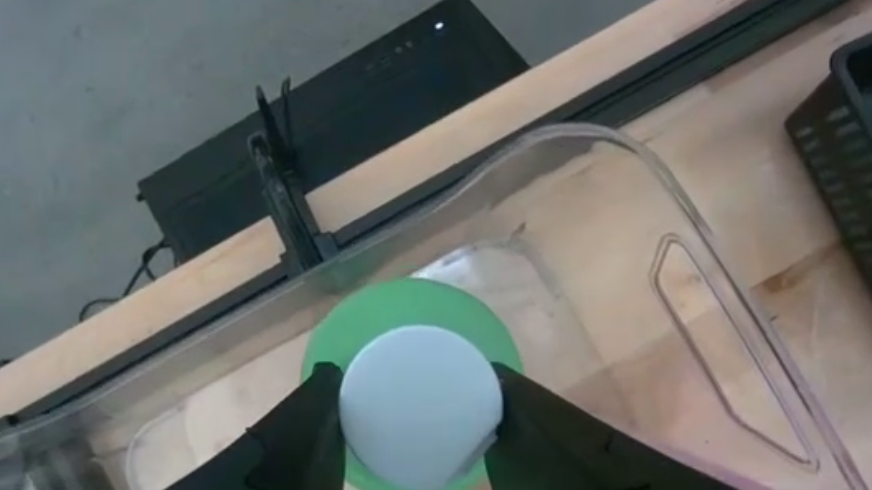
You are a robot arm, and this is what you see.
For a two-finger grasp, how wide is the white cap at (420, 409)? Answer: 2.6 centimetres
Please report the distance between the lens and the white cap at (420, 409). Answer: 8.8 centimetres
